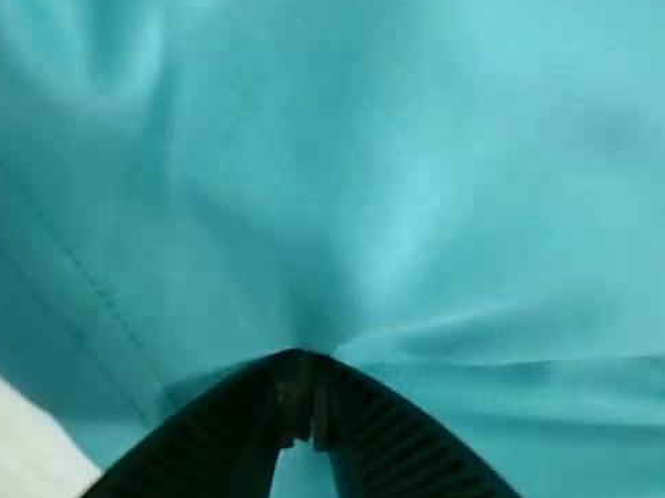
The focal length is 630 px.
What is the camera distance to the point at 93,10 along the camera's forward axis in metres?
0.100

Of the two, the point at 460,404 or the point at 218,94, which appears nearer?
the point at 218,94

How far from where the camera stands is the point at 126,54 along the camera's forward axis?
0.102 meters

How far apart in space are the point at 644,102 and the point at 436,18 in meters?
0.043

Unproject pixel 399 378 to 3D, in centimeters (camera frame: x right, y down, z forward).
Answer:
(1.6, 3.0, 14.7)

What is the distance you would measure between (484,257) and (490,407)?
0.044m

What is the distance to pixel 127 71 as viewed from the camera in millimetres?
104

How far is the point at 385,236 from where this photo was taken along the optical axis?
121 millimetres

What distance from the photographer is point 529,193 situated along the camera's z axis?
0.123 metres

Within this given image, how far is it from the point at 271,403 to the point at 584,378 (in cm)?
8.1

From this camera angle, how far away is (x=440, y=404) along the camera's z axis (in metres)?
0.149

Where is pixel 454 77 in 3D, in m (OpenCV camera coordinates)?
(0.021, -0.030, 0.110)

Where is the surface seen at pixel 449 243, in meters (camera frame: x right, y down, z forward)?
(0.023, -0.001, 0.125)

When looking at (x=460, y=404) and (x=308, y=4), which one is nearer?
(x=308, y=4)

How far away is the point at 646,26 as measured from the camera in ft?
0.358

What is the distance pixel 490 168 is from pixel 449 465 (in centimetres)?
5.6

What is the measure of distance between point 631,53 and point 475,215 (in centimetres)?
3.9

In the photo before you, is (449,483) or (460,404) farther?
(460,404)

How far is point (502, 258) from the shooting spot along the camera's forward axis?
0.420 ft

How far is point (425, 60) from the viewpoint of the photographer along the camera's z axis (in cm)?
10.8
